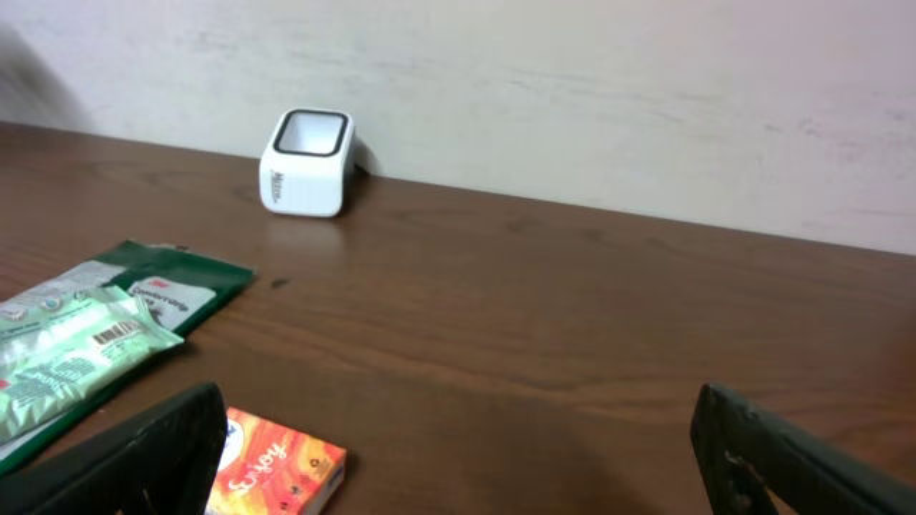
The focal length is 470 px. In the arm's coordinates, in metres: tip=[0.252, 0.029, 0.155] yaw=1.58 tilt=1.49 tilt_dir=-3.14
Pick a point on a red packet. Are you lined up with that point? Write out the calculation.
Red packet: pixel (281, 467)
Going straight down, the gripper lands: below the image
Error right in the image ≈ -0.076 m
Error up in the image ≈ 0.078 m
Image right, in the arm's axes = (cos(yaw), sin(yaw)) = (cos(1.58), sin(1.58)) = (-0.009, 1.000)
Image up, in the arm's axes = (-sin(yaw), cos(yaw)) = (-1.000, -0.009)
Move = error right × image right + error up × image up = -0.076 × (-0.009, 1.000) + 0.078 × (-1.000, -0.009) = (-0.077, -0.077) m
Goal = tip + move = (0.252, 0.029) + (-0.077, -0.077) = (0.175, -0.048) m
Length of the move = √((-0.077)² + (-0.077)²) = 0.109 m
Lined up (within 0.02 m)? 0.109 ≥ 0.02, so no
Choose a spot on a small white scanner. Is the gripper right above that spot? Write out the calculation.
Small white scanner: pixel (307, 159)
Going straight down, the gripper lands: below the image
Error right in the image ≈ -0.151 m
Error up in the image ≈ 0.403 m
Image right, in the arm's axes = (cos(yaw), sin(yaw)) = (cos(1.58), sin(1.58)) = (-0.009, 1.000)
Image up, in the arm's axes = (-sin(yaw), cos(yaw)) = (-1.000, -0.009)
Move = error right × image right + error up × image up = -0.151 × (-0.009, 1.000) + 0.403 × (-1.000, -0.009) = (-0.402, -0.155) m
Goal = tip + move = (0.252, 0.029) + (-0.402, -0.155) = (-0.150, -0.126) m
Length of the move = √((-0.402)² + (-0.155)²) = 0.431 m
Lined up (within 0.02 m)? 0.431 ≥ 0.02, so no
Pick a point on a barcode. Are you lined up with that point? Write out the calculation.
Barcode: pixel (122, 329)
Going straight down, the gripper lands: below the image
Error right in the image ≈ -0.205 m
Error up in the image ≈ 0.164 m
Image right, in the arm's axes = (cos(yaw), sin(yaw)) = (cos(1.58), sin(1.58)) = (-0.009, 1.000)
Image up, in the arm's axes = (-sin(yaw), cos(yaw)) = (-1.000, -0.009)
Move = error right × image right + error up × image up = -0.205 × (-0.009, 1.000) + 0.164 × (-1.000, -0.009) = (-0.162, -0.206) m
Goal = tip + move = (0.252, 0.029) + (-0.162, -0.206) = (0.090, -0.177) m
Length of the move = √((-0.162)² + (-0.206)²) = 0.262 m
Lined up (within 0.02 m)? 0.262 ≥ 0.02, so no
